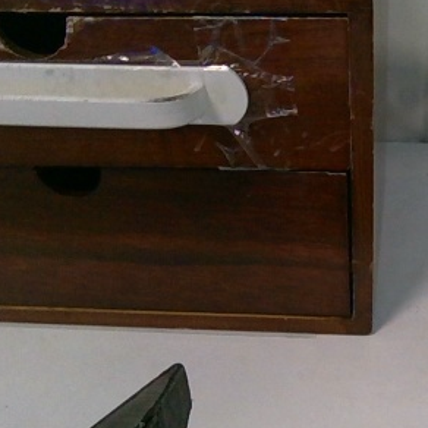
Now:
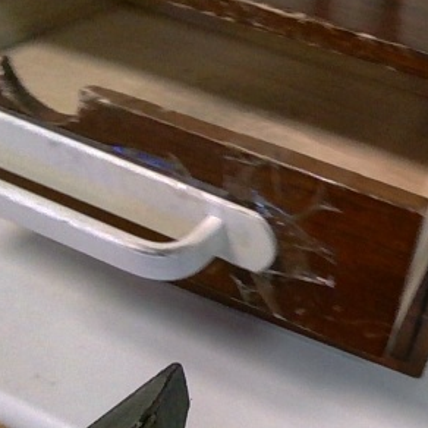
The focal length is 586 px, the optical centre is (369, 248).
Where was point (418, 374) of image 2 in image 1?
[367, 330]
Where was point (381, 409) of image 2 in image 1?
[341, 369]
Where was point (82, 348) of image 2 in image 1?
[8, 406]
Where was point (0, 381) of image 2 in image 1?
out of view
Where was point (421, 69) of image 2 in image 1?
[274, 2]
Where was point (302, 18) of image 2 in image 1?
out of view
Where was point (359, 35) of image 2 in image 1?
out of view
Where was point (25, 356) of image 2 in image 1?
out of view
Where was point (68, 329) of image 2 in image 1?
out of view
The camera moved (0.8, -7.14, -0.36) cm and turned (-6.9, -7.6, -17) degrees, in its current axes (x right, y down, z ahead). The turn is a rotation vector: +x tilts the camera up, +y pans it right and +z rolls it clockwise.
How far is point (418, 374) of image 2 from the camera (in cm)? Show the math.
Same point in image 1: (367, 330)
Lens distortion: small
With the camera's turn undone = (367, 330) rotated by (6.9, 7.6, 17) degrees = (430, 267)
Parallax in y = 267 - 374 = -107 px
Pixels from centre = 267 - 248 = 19 px
Depth = (focal length · move down - pixels from centre · move ahead) / parallax = (586 · (-7.14) - 19 · (-0.36)) / (-107) = (-4184.04 - (-6.84)) / (-107) = -4177.2 / (-107) = 39.0 cm
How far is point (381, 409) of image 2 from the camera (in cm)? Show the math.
Same point in image 1: (341, 369)
Lens distortion: small
With the camera's turn undone = (341, 369) rotated by (6.9, 7.6, 17) degrees = (394, 296)
Parallax in y = 296 - 409 = -113 px
Pixels from centre = 296 - 248 = 48 px
Depth = (focal length · move down - pixels from centre · move ahead) / parallax = (586 · (-7.14) - 48 · (-0.36)) / (-113) = (-4184.04 - (-17.28)) / (-113) = -4166.76 / (-113) = 36.9 cm
